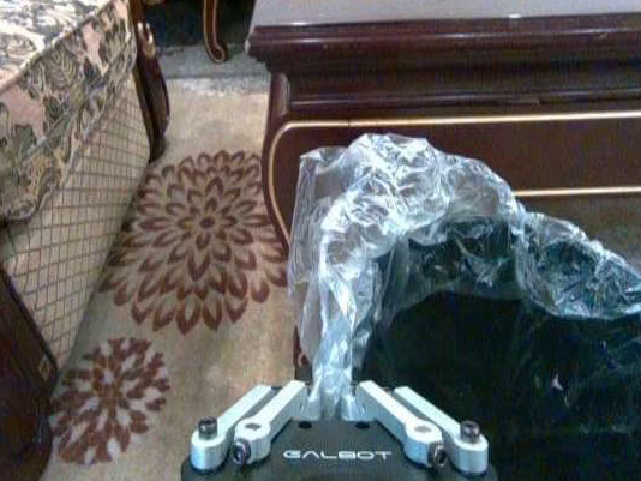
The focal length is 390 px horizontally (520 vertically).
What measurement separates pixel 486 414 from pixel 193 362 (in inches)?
25.59

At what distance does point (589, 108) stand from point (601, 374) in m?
0.396

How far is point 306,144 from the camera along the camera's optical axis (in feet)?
1.748

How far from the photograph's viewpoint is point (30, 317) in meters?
0.628

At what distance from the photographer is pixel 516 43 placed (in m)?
0.466

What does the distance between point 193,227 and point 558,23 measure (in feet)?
2.856

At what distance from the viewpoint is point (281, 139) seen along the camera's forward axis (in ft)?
1.735

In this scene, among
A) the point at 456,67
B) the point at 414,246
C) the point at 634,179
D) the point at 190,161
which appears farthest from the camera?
the point at 190,161

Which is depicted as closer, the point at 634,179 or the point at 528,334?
the point at 528,334

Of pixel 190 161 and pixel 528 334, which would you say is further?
pixel 190 161

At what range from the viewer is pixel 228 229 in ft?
3.419

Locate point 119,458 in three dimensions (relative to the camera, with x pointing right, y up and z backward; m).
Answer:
(-0.357, -0.290, -0.668)

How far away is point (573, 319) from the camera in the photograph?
0.246m

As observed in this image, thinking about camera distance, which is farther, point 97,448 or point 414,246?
point 97,448

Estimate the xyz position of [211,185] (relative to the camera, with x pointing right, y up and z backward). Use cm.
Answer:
(-33.0, 12.8, -116.5)

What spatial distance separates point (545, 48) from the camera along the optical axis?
18.56 inches

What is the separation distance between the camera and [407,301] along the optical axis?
239mm

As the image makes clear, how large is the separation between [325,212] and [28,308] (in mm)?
657

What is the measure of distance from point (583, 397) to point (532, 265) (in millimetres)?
69

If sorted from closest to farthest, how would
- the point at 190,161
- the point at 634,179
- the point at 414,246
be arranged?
the point at 414,246 < the point at 634,179 < the point at 190,161

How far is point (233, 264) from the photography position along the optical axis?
96.2 cm

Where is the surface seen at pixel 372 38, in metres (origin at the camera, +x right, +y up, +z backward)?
(0.060, 0.176, -0.454)

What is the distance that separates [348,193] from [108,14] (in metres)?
0.801
